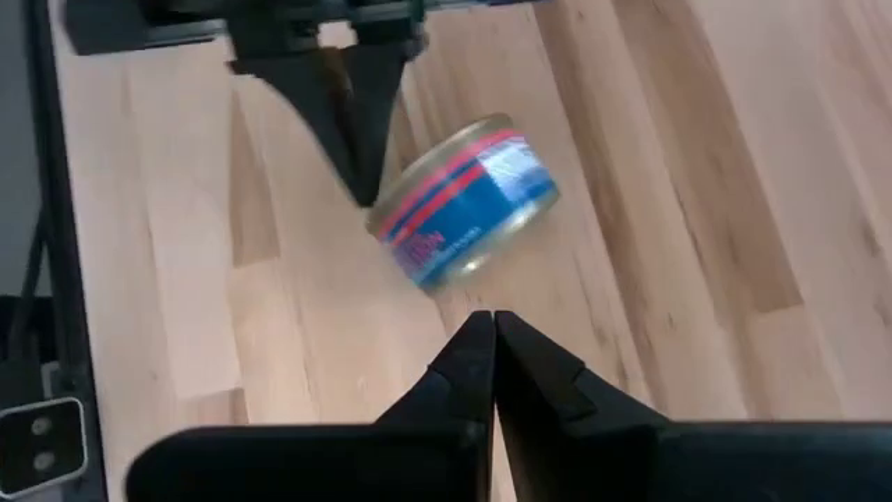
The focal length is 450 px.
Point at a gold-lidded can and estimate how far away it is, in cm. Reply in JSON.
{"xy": [475, 188], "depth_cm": 17.5}
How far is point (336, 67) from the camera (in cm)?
18.2
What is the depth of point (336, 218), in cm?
26.8
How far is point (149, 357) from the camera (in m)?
0.271
